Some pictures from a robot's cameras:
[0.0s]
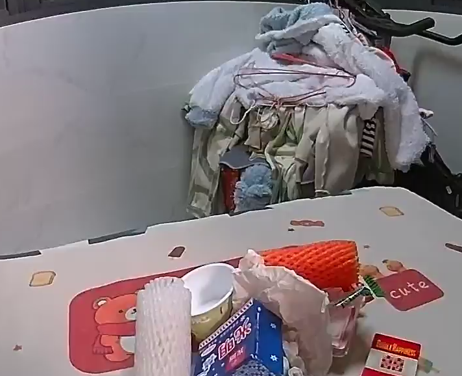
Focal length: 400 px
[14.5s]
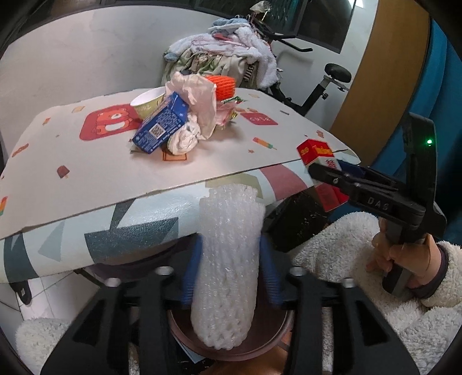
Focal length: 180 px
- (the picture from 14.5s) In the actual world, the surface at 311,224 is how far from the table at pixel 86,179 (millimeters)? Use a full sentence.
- The distance of the surface at 311,224 from the table at pixel 86,179 is about 992 millimeters.
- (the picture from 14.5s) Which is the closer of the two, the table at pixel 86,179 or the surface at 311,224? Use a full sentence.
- The nearer to the camera, of the table at pixel 86,179 and the surface at 311,224, is the table at pixel 86,179.
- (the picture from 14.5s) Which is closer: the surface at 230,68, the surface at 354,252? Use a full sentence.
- Between the surface at 354,252 and the surface at 230,68, the nearer to the camera turns out to be the surface at 354,252.
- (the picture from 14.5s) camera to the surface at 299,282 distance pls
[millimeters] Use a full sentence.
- The image puts the surface at 299,282 at a depth of 67 millimeters.
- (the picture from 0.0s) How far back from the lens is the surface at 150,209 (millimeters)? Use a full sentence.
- The depth at the surface at 150,209 is 1426 millimeters.
